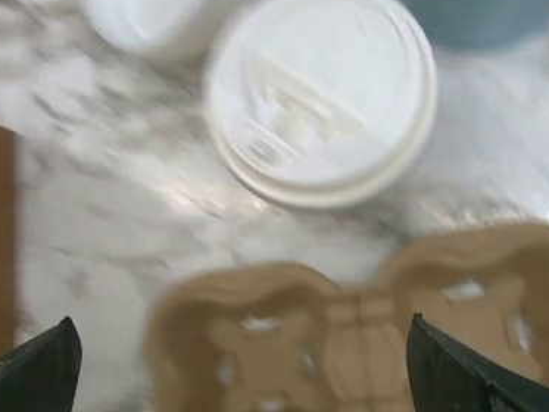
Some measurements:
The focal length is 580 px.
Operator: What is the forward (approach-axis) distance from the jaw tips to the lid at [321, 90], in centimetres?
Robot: 11 cm.
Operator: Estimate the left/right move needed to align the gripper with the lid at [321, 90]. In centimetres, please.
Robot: Right: 3 cm.
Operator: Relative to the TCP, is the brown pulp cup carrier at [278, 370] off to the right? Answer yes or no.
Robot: Yes.
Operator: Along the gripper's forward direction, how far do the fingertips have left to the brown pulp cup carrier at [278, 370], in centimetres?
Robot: 8 cm.
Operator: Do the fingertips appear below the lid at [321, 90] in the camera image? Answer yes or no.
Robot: Yes.
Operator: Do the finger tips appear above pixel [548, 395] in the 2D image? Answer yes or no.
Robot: Yes.
